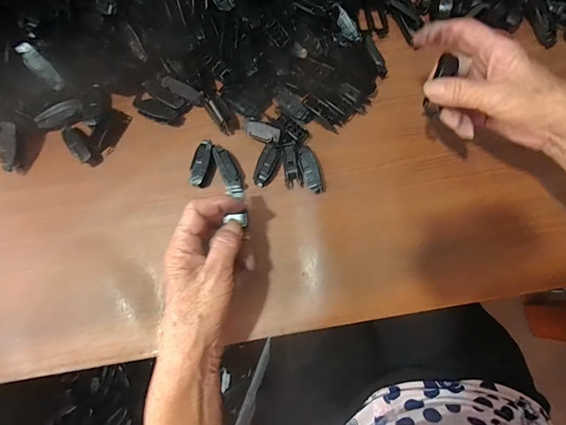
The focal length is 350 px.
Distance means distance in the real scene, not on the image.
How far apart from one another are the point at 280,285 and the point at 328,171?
0.421ft

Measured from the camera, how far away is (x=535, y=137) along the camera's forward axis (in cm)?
28.3

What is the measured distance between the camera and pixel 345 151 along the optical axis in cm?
38.3

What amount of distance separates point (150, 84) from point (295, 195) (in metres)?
0.196

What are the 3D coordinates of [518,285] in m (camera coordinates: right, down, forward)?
(0.241, 0.074, 0.355)

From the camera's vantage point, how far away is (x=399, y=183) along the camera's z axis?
14.96 inches

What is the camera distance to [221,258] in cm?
27.1

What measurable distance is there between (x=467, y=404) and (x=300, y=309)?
0.217 meters

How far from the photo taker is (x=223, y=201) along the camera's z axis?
290 millimetres

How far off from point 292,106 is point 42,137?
265 mm

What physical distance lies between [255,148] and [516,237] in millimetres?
294

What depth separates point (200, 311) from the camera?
0.839 ft

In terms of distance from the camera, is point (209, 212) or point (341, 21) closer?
point (209, 212)

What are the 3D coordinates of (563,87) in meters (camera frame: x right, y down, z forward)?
(0.211, -0.094, 0.258)

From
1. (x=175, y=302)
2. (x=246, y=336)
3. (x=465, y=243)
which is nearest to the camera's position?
(x=175, y=302)

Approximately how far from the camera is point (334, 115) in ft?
1.235

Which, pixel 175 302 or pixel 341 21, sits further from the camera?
pixel 341 21

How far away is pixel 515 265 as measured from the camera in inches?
14.13

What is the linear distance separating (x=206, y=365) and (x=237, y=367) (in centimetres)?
54.6

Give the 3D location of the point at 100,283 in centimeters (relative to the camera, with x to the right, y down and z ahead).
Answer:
(-17.7, 7.0, 35.3)

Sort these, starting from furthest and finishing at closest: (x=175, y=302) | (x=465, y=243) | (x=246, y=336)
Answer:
(x=465, y=243)
(x=246, y=336)
(x=175, y=302)

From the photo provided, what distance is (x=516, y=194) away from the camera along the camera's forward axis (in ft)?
1.210

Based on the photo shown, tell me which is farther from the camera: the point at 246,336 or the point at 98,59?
the point at 98,59
